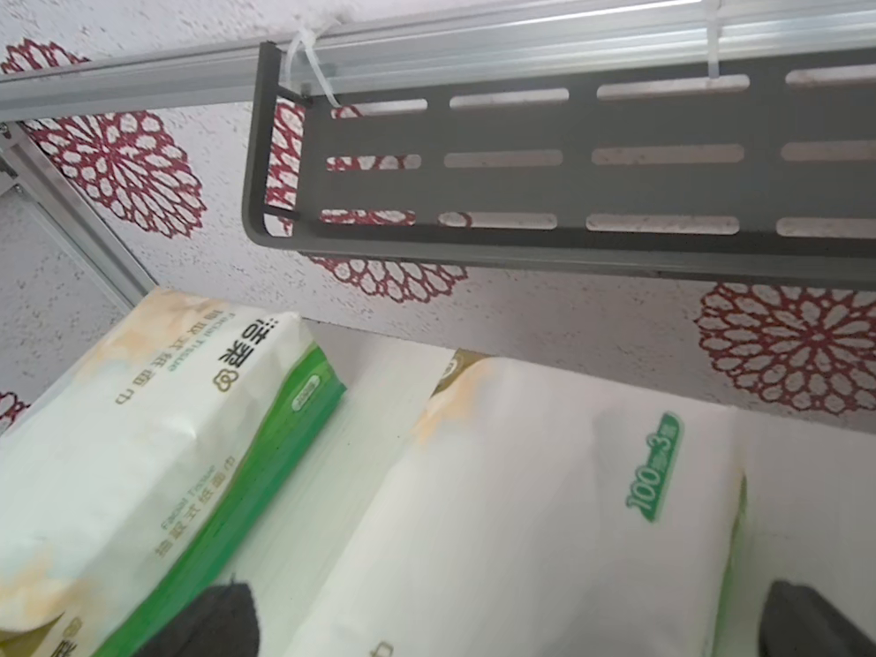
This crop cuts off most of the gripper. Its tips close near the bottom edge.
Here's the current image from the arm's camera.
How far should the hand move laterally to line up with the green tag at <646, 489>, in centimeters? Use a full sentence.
Compared with the fingertips, the green tag at <646, 489> sits off to the side by 3.2 cm right.
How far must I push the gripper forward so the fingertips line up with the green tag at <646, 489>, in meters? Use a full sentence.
Along where the gripper points, the separation between its tips and the green tag at <646, 489> is 0.041 m.
